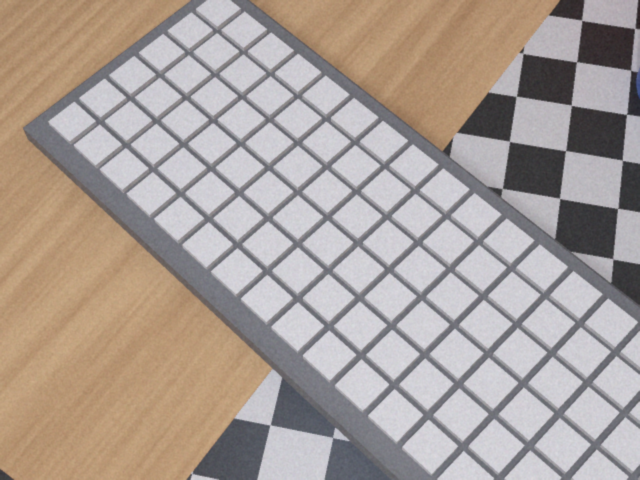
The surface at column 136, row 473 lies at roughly 0.46m from the camera.
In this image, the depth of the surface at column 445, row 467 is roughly 0.44m.
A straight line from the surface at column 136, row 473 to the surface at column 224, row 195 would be 0.13m long.
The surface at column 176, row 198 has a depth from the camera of 0.51m.
